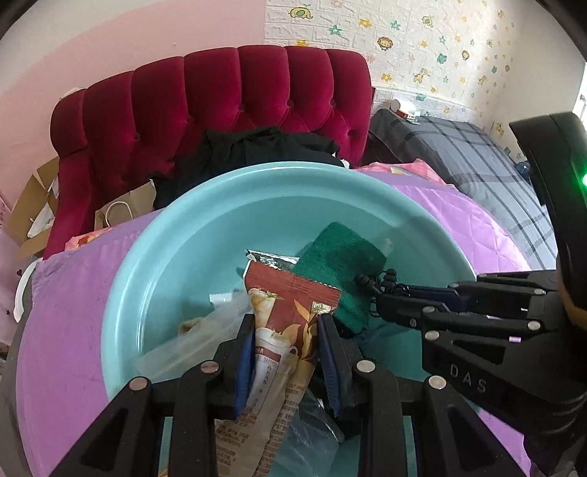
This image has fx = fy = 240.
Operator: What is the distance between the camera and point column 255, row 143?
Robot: 62.4 centimeters.
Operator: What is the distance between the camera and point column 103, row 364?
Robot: 9.0 centimeters.
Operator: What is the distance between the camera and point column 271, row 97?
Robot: 73.3 centimeters.
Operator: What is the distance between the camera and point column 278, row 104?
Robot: 75.5 centimeters.
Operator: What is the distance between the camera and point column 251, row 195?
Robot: 20.2 centimeters.
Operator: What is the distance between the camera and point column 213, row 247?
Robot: 19.7 centimeters.
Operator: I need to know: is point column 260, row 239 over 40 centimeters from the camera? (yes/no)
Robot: No.
